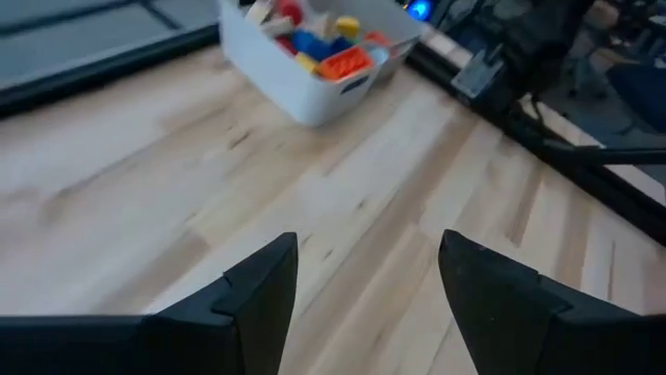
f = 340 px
Q: tool tip to the orange studded block @ (350, 61), distance please
Use inches. Just the number.
A: 13.4
